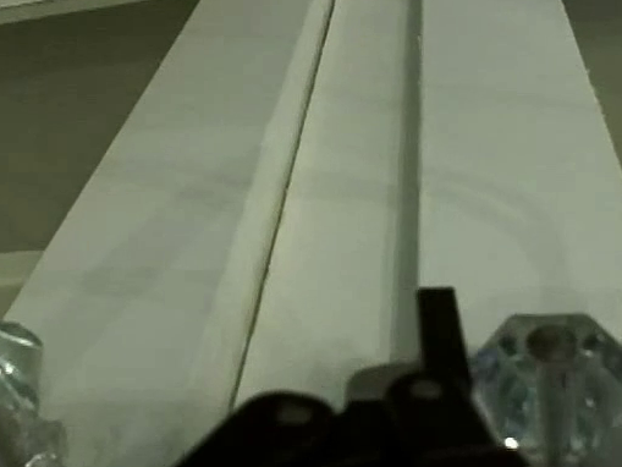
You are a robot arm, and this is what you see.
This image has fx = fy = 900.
Input: distance camera pixel (482, 58)
Output: About 12.3 inches
Input: Pixel (119, 270): less than 4 inches from camera?
Output: No
Input: How far from the camera would you say pixel (488, 208) is?
Output: About 9.2 inches
Input: Straight-line distance, pixel (64, 405) to pixel (154, 164)?
Output: About 4.3 inches
Input: Which would the camera see as farther away: pixel (154, 164) or pixel (600, 235)?
Output: Pixel (154, 164)
Input: Quick one: depth of pixel (64, 405)?
Output: About 7.9 inches
Input: Need depth of pixel (65, 248) from the camera.
Output: About 10.0 inches
